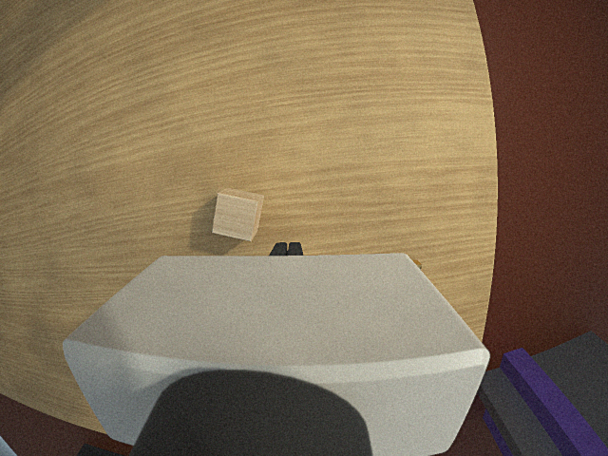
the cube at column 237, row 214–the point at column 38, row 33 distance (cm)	31.2
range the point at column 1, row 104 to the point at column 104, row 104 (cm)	18.3
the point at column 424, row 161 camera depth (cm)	21.4
